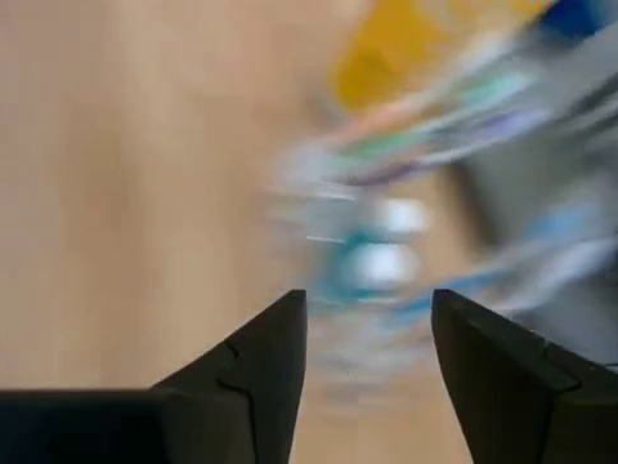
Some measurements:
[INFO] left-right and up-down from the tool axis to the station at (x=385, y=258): 21 mm right, then 38 mm down
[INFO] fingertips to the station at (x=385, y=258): 124 mm
